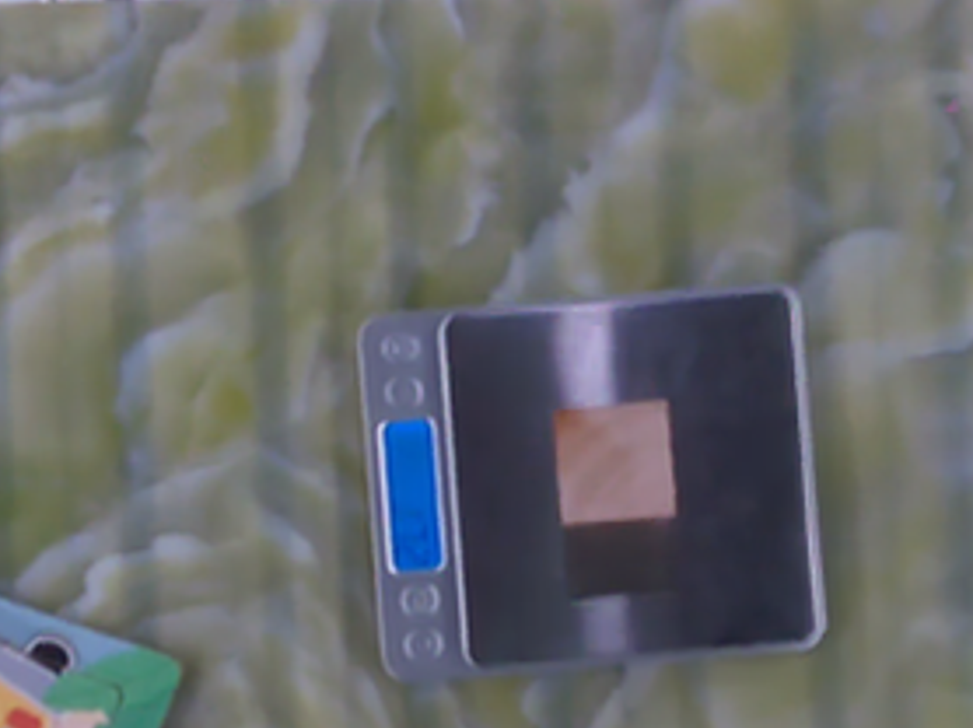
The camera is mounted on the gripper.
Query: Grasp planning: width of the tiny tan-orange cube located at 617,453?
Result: Around 3.0 cm
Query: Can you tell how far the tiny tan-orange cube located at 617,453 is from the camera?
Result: Around 42.3 cm
